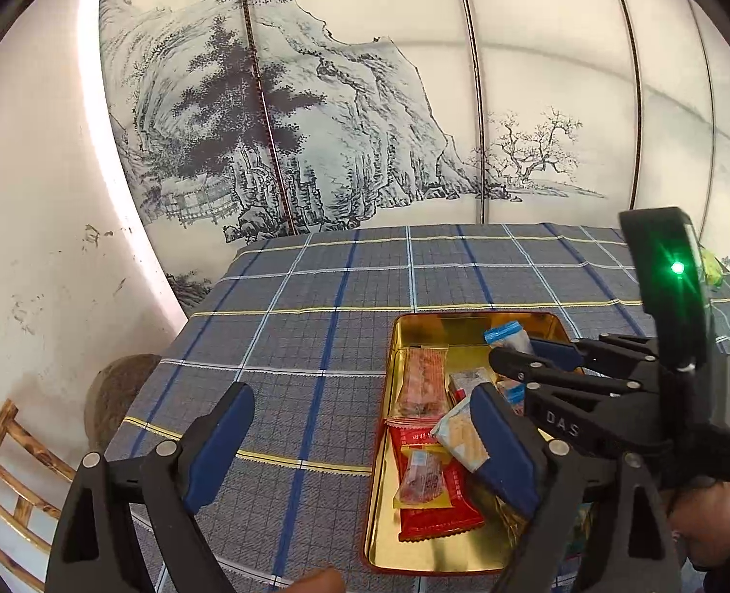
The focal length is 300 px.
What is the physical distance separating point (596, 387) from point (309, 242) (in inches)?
22.75

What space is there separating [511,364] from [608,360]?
0.235 feet

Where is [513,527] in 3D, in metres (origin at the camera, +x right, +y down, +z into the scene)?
(0.111, 0.170, 0.151)

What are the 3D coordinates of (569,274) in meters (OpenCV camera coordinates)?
(0.338, -0.038, 0.410)

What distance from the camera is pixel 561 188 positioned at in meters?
0.630

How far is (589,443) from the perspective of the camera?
0.084 meters

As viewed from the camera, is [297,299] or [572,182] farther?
[572,182]

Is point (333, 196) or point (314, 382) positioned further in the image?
point (333, 196)

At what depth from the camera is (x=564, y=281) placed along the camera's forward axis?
0.396 metres

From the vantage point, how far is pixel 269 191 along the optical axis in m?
0.697

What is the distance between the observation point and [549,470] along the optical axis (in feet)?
0.194

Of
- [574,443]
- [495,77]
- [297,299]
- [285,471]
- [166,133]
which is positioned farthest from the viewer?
[166,133]

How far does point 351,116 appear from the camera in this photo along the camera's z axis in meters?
0.593

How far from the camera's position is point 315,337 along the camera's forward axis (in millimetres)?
368

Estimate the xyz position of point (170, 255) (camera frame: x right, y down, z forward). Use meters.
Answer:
(-0.621, -0.137, 0.801)

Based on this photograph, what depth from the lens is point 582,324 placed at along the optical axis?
31.6 centimetres

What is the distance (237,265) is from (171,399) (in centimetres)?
34.6

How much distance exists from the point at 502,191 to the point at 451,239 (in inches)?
10.93

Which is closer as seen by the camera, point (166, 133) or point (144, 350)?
point (166, 133)

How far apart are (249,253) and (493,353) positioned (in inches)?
22.57

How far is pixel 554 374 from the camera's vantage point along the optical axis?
13.2 centimetres

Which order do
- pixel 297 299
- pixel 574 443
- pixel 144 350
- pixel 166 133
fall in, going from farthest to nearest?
pixel 144 350
pixel 166 133
pixel 297 299
pixel 574 443
